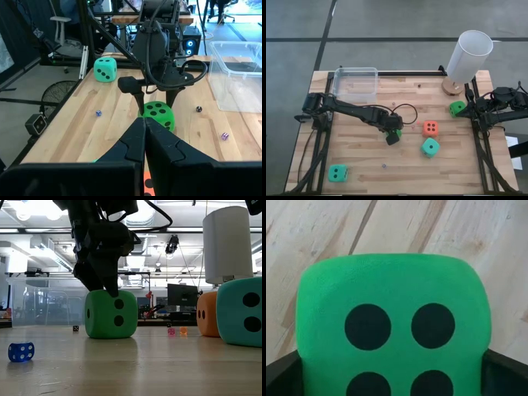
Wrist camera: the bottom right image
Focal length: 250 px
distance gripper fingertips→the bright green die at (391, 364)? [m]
0.018
